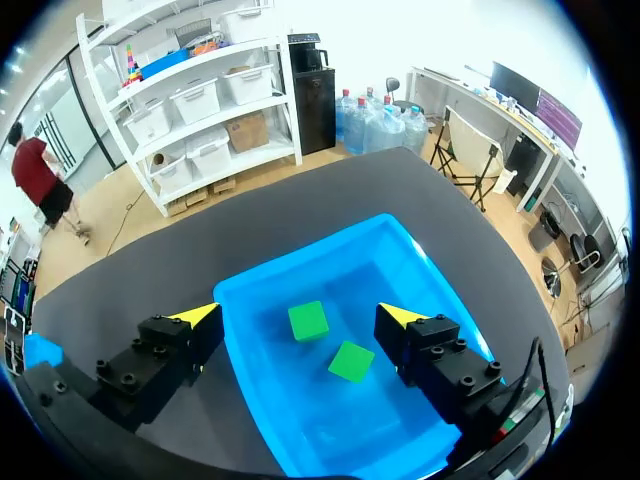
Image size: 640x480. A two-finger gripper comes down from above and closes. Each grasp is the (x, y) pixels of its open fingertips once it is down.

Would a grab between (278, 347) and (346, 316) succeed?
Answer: Yes

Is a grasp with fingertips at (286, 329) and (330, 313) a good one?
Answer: Yes

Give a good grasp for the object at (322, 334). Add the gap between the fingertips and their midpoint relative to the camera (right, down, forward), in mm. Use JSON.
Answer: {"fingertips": [[283, 331], [336, 317]], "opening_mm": 52, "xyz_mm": [3, 87, 187]}

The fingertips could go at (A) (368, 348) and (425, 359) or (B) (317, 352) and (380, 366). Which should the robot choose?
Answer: B

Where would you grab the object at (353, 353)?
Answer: [[324, 350], [373, 372]]

